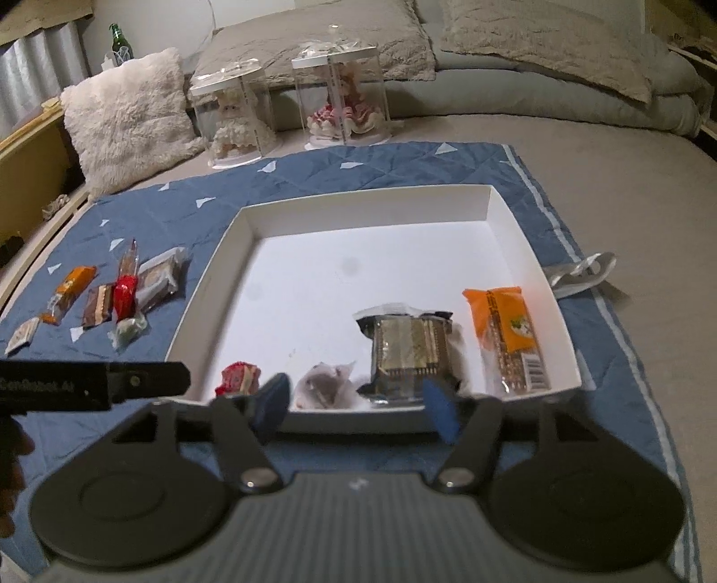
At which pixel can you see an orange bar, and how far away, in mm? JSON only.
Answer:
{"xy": [507, 330], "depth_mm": 244}

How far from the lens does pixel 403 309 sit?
0.910 ft

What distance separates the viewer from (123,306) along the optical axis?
1.163ft

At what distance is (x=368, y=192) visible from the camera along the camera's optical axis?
387mm

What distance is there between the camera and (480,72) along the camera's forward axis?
692 mm

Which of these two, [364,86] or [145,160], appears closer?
[364,86]

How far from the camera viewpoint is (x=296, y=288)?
355 millimetres

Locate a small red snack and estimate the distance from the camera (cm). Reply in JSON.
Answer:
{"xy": [238, 378], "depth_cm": 26.3}

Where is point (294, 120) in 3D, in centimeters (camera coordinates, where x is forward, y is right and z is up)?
(79.5, -17.5, 50.0)

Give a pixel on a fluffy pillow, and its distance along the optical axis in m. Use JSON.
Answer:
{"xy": [121, 117], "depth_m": 0.582}

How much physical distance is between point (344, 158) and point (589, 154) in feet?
1.768

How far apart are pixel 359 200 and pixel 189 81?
2.613ft

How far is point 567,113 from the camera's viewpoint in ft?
2.291

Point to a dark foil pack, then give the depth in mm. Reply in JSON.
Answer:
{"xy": [410, 348], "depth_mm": 240}

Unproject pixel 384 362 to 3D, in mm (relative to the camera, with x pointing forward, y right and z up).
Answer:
(236, 18, -41)

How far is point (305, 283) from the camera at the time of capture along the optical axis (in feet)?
1.173

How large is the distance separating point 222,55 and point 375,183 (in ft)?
2.351

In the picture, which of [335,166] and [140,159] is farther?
[140,159]

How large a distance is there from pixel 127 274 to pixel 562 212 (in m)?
0.634

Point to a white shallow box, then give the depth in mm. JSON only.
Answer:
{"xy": [515, 250], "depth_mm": 313}

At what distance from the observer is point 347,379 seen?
0.270 m

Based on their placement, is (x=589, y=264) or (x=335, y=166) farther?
(x=335, y=166)

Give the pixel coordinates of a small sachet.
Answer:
[23, 334]
